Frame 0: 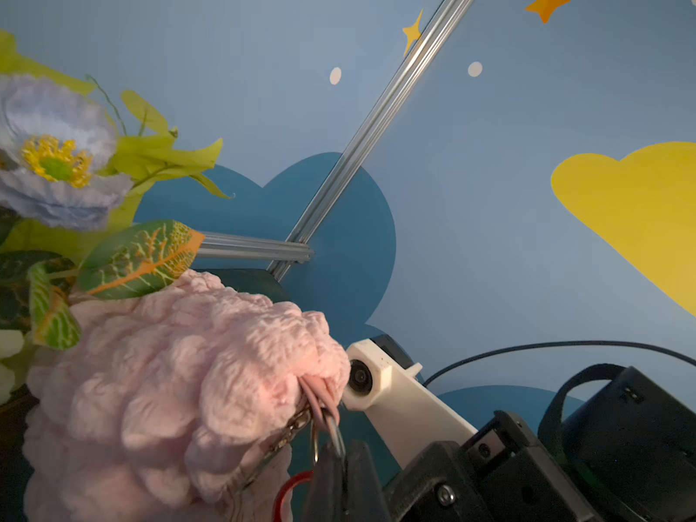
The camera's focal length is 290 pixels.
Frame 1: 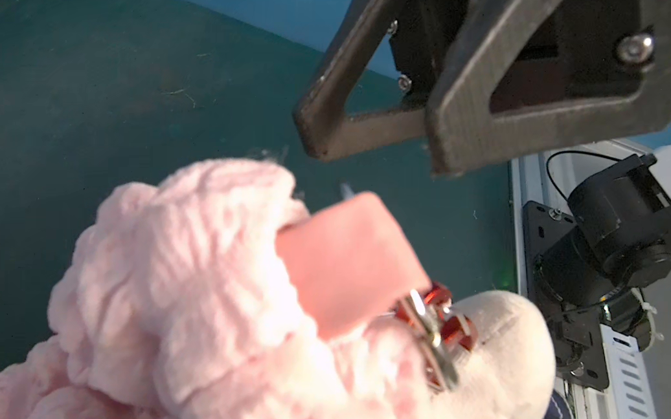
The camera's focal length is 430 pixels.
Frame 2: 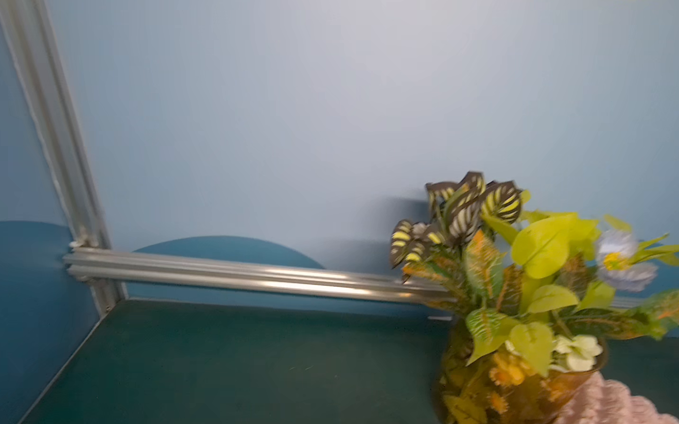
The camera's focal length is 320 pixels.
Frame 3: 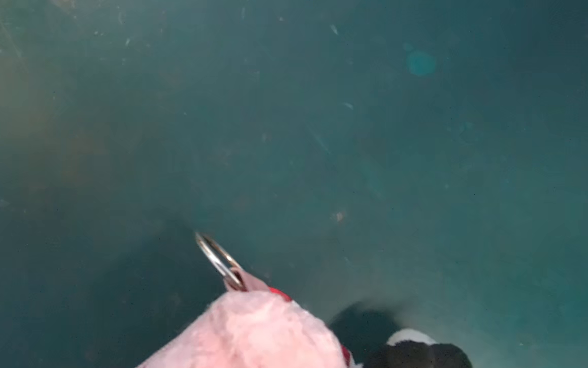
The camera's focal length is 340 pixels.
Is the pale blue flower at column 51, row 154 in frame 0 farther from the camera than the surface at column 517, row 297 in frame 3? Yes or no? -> no
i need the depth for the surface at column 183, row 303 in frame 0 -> 0.146 m
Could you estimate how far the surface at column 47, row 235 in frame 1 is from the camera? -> 0.354 m
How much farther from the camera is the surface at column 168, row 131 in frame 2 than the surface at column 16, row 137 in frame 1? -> 0.064 m
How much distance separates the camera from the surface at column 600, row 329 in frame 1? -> 0.453 m
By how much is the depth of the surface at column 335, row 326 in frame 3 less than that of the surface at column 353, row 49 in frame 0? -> 0.338 m
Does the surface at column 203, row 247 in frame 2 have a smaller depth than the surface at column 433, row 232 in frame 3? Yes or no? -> no
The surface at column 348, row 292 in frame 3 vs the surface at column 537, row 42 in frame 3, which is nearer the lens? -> the surface at column 348, row 292 in frame 3
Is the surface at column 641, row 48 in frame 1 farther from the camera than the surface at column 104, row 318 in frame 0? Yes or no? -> no
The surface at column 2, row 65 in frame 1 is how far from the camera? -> 0.433 m
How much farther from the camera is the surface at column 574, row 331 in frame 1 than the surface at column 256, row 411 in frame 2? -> 0.060 m
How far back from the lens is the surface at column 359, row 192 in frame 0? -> 0.676 m
